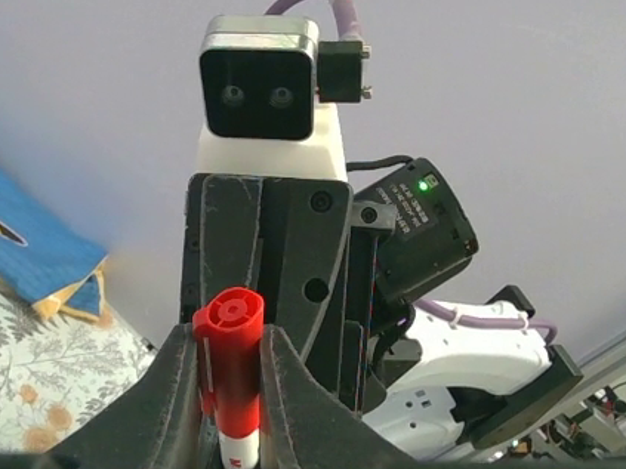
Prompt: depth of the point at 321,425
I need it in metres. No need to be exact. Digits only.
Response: 0.09

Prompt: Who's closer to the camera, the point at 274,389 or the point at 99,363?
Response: point at 274,389

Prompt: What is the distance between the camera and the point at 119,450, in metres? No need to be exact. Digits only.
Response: 0.07

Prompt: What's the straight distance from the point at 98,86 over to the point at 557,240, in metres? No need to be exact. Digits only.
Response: 0.58

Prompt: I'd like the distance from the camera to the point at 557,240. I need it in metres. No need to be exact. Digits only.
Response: 0.76

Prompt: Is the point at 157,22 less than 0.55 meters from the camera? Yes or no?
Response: No.

